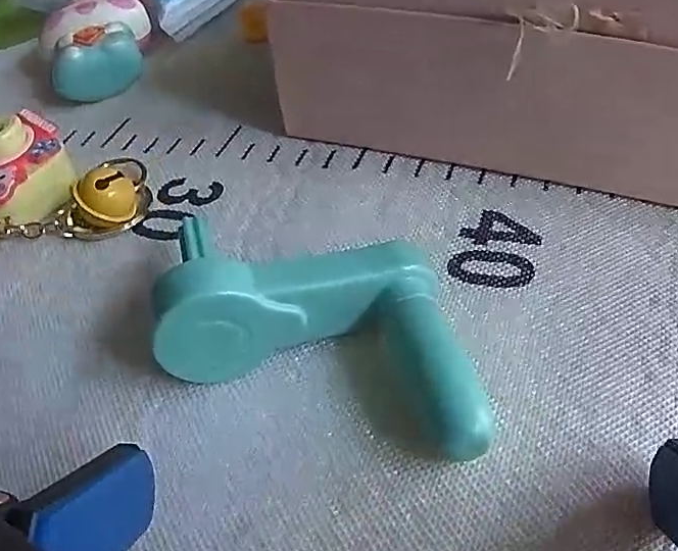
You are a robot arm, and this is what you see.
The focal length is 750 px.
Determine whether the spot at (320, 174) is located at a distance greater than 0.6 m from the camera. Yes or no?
No
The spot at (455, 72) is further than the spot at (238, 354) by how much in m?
0.036 m
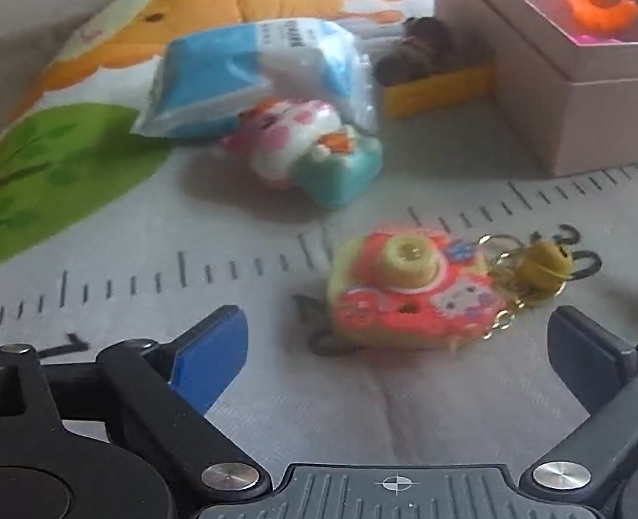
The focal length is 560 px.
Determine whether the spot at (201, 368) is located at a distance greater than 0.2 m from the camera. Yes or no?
No
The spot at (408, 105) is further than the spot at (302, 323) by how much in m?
0.085 m
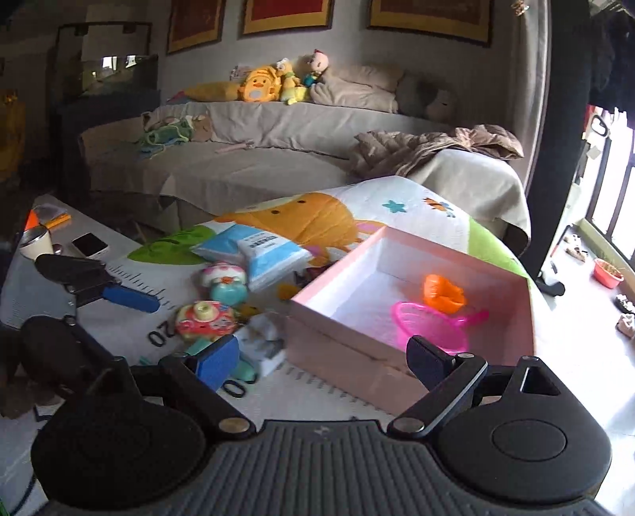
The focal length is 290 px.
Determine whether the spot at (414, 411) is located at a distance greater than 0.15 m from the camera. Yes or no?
No
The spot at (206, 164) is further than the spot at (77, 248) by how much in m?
0.625 m
